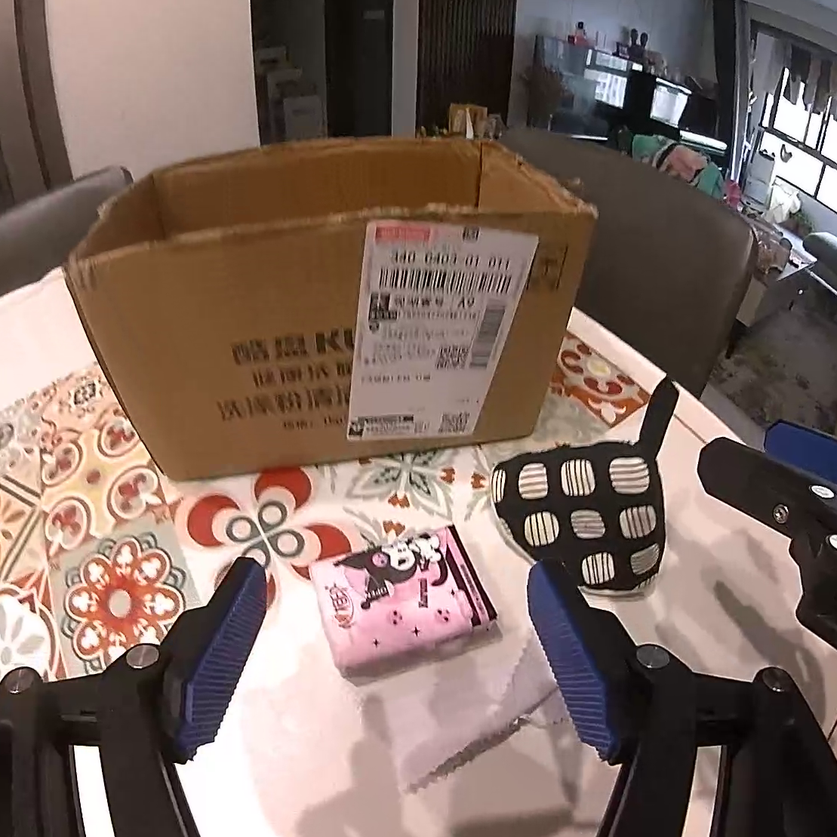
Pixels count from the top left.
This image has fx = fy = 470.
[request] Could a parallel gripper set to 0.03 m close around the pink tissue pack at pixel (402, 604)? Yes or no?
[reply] No
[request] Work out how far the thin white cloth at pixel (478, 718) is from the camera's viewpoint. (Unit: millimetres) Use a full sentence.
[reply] Along the camera's viewing axis, the thin white cloth at pixel (478, 718) is 178 mm out.
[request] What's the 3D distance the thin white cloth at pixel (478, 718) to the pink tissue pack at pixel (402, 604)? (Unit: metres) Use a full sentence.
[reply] The vector from the thin white cloth at pixel (478, 718) to the pink tissue pack at pixel (402, 604) has a length of 0.065 m.
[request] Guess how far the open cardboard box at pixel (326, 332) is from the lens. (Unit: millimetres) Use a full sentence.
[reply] The open cardboard box at pixel (326, 332) appears at a camera distance of 195 mm.
